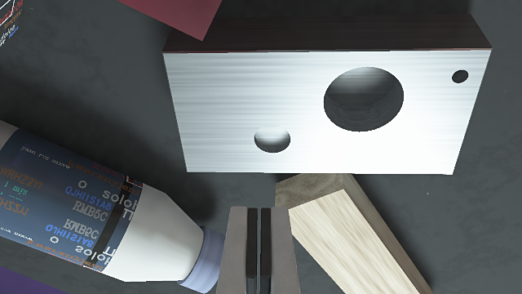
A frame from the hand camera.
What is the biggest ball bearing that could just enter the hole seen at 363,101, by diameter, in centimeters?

2.7 cm

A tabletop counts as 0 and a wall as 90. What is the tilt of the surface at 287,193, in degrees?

90 degrees

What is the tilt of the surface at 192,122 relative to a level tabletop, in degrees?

0 degrees

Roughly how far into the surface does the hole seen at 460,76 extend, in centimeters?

0.6 cm

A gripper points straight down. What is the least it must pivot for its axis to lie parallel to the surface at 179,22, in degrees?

90 degrees

